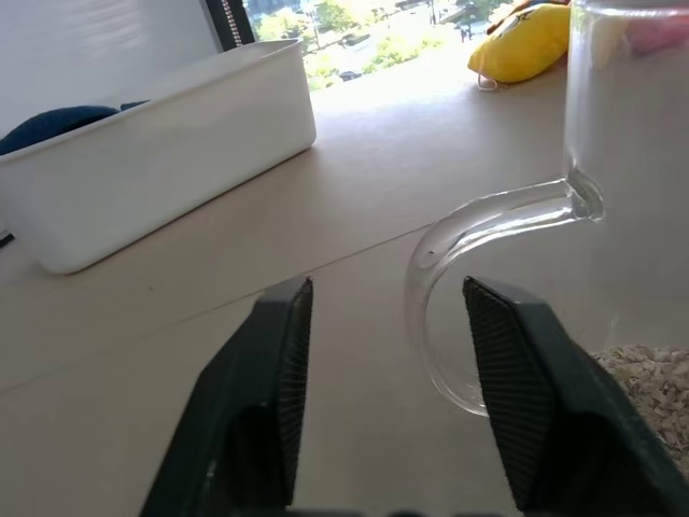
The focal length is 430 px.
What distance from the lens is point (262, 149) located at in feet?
1.074

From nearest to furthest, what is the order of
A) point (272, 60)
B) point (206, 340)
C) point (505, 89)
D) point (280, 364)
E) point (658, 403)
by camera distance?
point (280, 364)
point (658, 403)
point (206, 340)
point (272, 60)
point (505, 89)

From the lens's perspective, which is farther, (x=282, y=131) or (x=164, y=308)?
(x=282, y=131)

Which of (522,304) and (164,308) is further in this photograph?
(164,308)

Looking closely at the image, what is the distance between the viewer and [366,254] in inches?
8.54

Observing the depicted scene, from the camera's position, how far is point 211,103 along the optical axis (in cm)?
28.8

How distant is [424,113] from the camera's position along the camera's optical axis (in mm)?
396

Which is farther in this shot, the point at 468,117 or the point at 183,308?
the point at 468,117

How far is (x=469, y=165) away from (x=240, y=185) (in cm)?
18.1

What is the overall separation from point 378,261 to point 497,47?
303 millimetres

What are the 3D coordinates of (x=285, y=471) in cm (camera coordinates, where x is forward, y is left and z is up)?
(6.9, 0.9, -3.4)

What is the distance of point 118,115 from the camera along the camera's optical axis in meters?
0.254

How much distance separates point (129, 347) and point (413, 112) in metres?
0.319

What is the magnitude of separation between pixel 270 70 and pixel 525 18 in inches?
9.72

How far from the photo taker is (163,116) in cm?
27.1

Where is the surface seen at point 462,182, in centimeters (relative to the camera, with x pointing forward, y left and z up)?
(25.7, -7.2, 4.9)

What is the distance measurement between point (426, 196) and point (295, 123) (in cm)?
13.9

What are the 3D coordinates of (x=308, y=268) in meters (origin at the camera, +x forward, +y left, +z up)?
(0.221, 0.018, -0.003)

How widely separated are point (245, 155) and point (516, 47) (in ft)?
0.883

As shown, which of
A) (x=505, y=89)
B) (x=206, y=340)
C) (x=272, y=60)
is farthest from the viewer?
(x=505, y=89)

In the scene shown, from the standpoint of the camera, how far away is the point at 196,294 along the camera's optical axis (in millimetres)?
227

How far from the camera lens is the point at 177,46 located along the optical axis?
56.9cm

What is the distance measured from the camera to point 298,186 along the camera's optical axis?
32.1 centimetres
